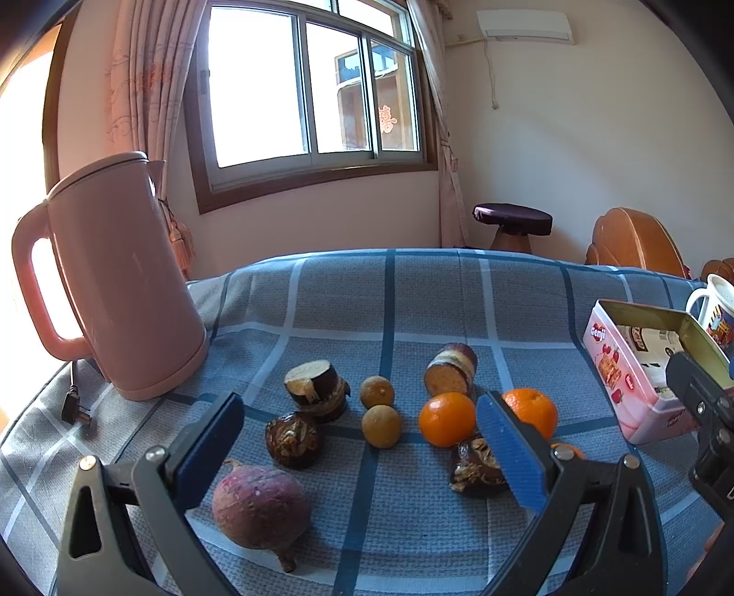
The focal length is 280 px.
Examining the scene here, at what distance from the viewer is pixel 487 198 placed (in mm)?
2131

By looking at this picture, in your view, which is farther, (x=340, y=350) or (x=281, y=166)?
(x=281, y=166)

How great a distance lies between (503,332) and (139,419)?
1.206 feet

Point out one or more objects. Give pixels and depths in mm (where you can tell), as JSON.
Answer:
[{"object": "pink kettle", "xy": [109, 274]}, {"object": "purple beet", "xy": [261, 506], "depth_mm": 98}, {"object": "cut sweet potato", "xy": [450, 369], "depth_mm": 185}]

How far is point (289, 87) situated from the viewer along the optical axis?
3.304 feet

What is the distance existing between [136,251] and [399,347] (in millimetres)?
262

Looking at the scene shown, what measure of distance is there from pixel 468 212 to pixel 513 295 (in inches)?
93.35

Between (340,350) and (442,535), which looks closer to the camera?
(442,535)

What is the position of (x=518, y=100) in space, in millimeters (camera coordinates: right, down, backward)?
(1310, -1752, -1509)

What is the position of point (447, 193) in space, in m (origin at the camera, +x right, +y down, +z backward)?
(0.726, -0.988, -2.078)

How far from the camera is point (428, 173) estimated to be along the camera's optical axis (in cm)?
193.9

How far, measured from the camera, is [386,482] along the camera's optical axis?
14.9cm

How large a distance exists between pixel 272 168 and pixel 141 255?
1.075 metres

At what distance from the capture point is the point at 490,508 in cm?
12.1

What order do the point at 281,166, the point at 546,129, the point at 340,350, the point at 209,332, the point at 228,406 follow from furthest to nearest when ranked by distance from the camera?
the point at 546,129
the point at 281,166
the point at 209,332
the point at 340,350
the point at 228,406

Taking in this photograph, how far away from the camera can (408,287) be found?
0.288 meters

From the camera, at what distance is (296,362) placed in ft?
0.837

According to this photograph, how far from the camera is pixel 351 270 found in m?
0.305
